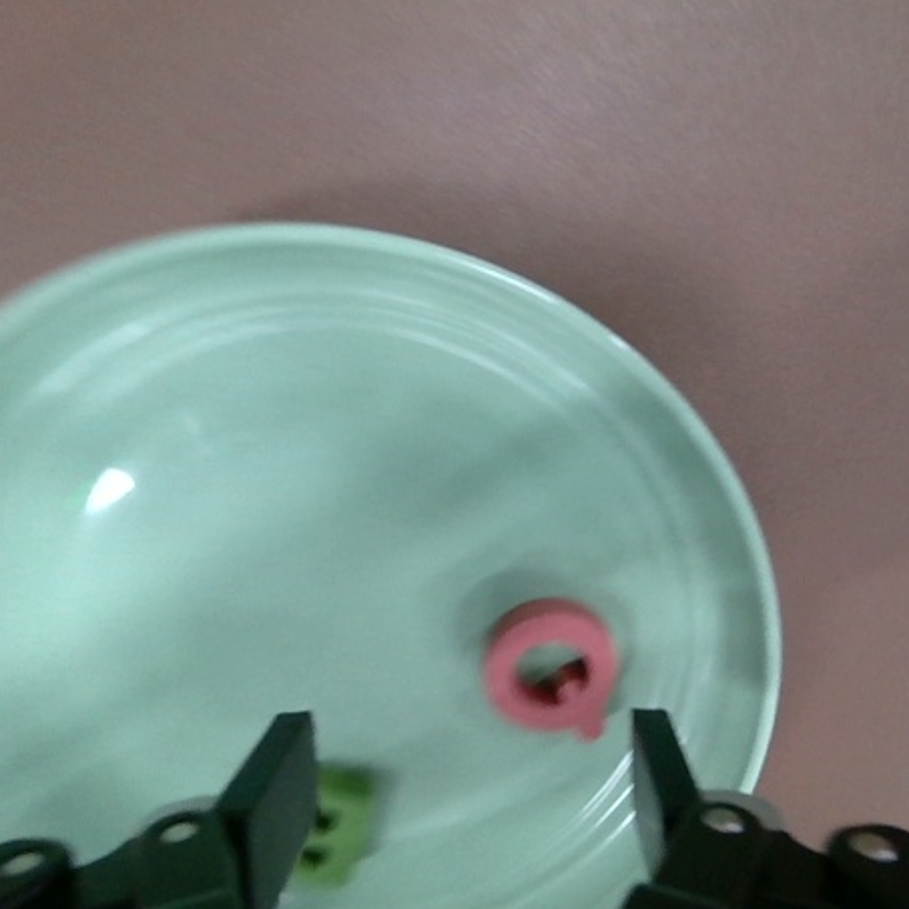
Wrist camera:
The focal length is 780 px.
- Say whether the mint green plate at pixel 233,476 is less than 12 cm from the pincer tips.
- Yes
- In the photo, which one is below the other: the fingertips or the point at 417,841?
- The point at 417,841
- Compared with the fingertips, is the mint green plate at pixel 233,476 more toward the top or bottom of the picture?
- Top
